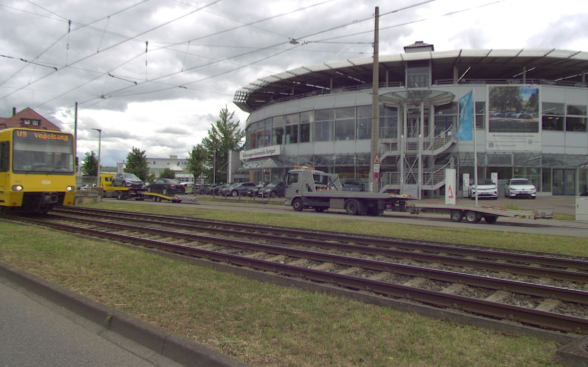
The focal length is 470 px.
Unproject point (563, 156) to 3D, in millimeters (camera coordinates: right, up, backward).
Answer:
(23176, 2267, -40314)

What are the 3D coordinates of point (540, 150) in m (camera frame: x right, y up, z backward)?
(21.03, 2.78, -40.02)

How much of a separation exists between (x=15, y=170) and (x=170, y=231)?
8495mm

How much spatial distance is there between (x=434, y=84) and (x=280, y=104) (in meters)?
17.1

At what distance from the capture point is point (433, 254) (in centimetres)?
1094

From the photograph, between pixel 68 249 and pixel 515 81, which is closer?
pixel 68 249

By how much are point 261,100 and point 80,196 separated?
3383 cm

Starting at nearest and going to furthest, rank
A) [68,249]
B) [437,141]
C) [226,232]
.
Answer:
[68,249], [226,232], [437,141]

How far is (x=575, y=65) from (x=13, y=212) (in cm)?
4566

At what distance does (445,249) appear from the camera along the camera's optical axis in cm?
1078

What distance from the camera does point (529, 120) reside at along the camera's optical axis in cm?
4009

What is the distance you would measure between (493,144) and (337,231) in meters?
30.5

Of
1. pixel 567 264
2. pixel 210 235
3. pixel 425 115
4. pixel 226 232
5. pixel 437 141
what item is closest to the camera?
pixel 567 264

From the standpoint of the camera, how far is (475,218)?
20785 millimetres

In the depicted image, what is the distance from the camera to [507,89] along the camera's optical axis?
132 ft

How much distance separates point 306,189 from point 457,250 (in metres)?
18.4

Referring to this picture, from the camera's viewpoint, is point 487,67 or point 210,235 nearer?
point 210,235

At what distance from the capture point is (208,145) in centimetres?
7600

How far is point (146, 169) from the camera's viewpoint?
56.6m

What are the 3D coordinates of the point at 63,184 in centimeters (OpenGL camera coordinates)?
(-970, -3, -1986)

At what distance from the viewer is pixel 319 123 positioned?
177 ft

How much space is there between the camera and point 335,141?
45.7 metres
